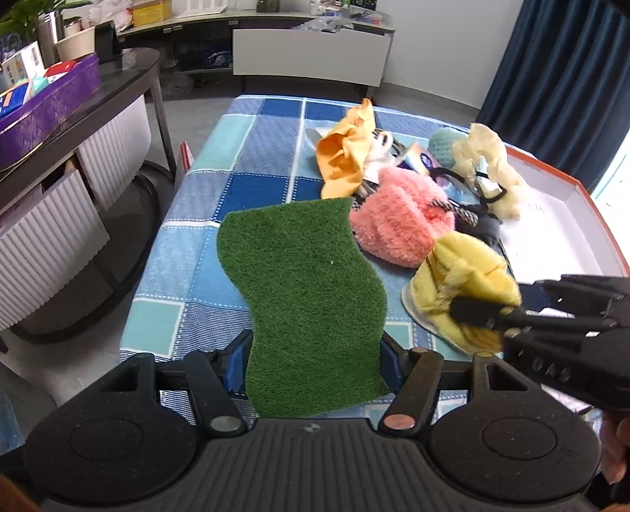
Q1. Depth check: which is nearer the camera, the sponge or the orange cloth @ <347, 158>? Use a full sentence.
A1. Between the sponge and the orange cloth @ <347, 158>, the lens is nearest to the sponge.

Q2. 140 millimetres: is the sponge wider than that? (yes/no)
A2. no

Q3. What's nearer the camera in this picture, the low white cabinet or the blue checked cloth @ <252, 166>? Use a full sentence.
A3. Of the low white cabinet and the blue checked cloth @ <252, 166>, the lower depth value goes to the blue checked cloth.

